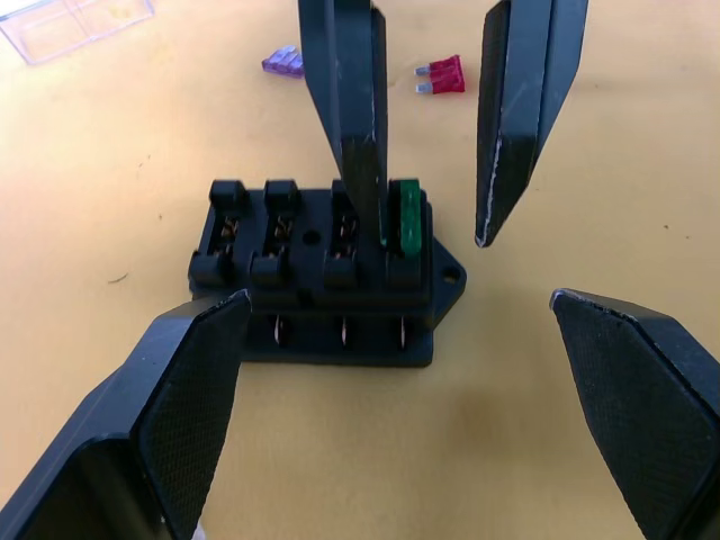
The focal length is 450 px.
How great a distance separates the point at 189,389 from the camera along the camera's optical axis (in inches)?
2.74

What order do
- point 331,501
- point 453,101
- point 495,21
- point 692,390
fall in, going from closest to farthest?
point 692,390, point 495,21, point 331,501, point 453,101

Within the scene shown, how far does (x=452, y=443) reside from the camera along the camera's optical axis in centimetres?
11.4

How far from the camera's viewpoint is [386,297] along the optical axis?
0.109 meters

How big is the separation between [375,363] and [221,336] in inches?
1.98

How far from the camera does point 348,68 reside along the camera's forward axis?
85 mm

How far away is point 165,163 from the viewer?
176 millimetres

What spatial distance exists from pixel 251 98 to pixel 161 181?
0.053 m

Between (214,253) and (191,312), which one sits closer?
(191,312)

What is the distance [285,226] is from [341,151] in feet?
0.126

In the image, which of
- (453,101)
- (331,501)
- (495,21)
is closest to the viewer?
(495,21)

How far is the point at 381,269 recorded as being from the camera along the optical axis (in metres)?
0.112

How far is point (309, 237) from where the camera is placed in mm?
123

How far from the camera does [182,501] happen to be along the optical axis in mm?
67

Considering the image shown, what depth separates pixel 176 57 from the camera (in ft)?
0.692

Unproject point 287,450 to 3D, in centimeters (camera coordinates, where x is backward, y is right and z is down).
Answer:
(-11.9, -2.0, 5.0)

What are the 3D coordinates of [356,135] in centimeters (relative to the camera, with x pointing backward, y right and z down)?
(-9.1, -0.1, -2.7)

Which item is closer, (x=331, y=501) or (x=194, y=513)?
(x=194, y=513)

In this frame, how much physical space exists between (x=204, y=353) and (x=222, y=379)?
1.1cm

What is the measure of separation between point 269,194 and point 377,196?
3.6cm

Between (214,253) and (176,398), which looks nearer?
(176,398)

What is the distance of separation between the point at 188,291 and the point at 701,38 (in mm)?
224

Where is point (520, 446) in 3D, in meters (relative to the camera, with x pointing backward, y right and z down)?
(-0.111, 0.041, 0.046)
